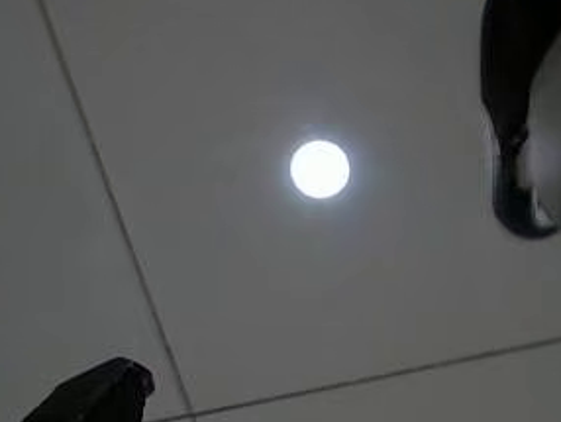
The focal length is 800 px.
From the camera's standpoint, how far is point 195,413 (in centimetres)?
68.7

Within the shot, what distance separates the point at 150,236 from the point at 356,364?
202mm

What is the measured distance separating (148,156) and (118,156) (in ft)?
0.079

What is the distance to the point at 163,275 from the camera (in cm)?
66.5

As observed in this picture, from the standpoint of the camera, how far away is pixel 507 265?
2.044ft

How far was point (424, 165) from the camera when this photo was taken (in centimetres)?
61.4

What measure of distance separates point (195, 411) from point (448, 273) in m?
0.251

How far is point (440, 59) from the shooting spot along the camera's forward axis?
0.591 meters

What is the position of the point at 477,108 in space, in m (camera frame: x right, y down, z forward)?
(0.149, -0.078, 0.598)

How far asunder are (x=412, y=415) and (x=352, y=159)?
8.88 inches

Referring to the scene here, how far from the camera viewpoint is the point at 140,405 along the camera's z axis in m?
0.108

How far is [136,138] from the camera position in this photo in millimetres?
639

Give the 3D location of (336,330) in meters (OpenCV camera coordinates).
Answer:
(0.047, 0.099, 0.658)

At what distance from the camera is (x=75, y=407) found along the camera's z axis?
0.306 feet

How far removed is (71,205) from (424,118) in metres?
0.294

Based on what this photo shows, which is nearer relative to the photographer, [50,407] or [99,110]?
[50,407]

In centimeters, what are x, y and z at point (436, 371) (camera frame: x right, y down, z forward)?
(13.1, 13.4, 65.2)

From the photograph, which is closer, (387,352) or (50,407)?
(50,407)

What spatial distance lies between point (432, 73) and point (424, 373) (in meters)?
0.247

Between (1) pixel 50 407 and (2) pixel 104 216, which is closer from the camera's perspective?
(1) pixel 50 407

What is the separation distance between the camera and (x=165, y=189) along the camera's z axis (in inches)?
25.46
